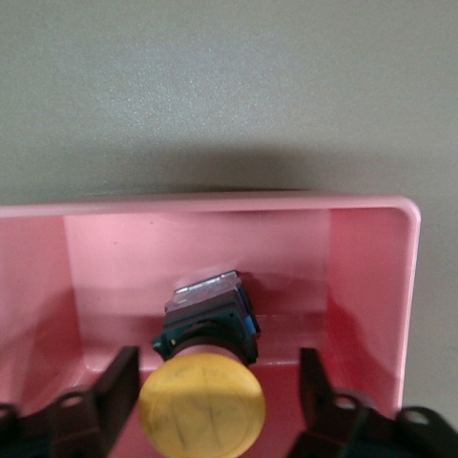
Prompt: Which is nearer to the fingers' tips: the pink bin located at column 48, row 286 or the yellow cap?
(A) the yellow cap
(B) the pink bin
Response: (A) the yellow cap

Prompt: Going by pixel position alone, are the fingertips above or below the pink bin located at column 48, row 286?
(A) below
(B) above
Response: (A) below

